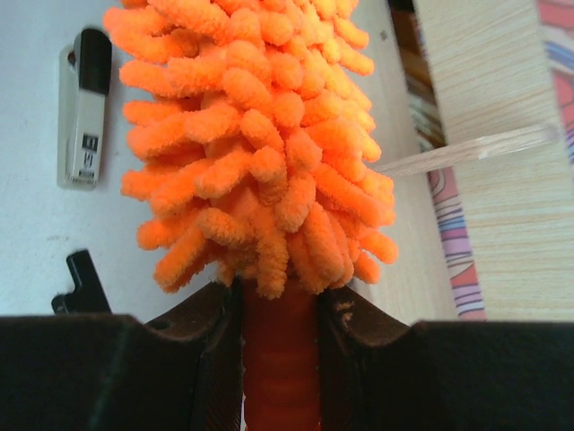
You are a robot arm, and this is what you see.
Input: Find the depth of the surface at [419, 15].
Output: About 32 cm
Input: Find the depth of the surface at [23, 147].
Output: About 32 cm
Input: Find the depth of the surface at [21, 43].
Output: About 34 cm
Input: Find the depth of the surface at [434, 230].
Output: About 34 cm
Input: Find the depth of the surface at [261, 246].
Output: About 8 cm
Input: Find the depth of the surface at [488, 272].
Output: About 32 cm
